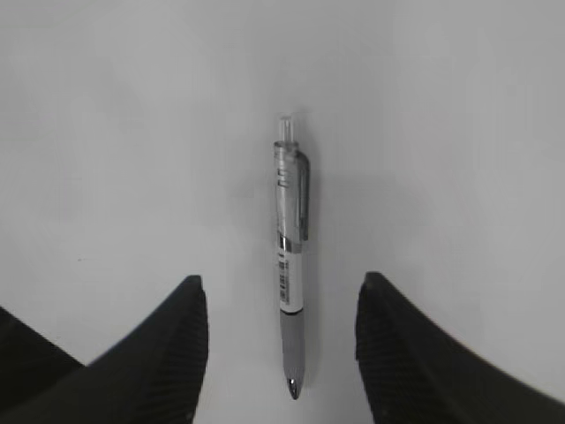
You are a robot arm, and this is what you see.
Checking the spot at pixel (26, 363) against the spot at pixel (200, 205), the farther from the camera turns out to be the spot at pixel (26, 363).
Looking at the desk near (133, 132) and the spot at pixel (24, 293), the camera sits closer to the desk near (133, 132).
The range offset of the spot at pixel (265, 177) beyond the spot at pixel (372, 332) is 101 mm.
The desk near (133, 132) lies at a distance from the spot at pixel (372, 332) of about 148 mm.
From the viewpoint of this photo, the spot at pixel (51, 352) is 246 mm away.
From the lens, the spot at pixel (244, 185) is about 206 mm away.
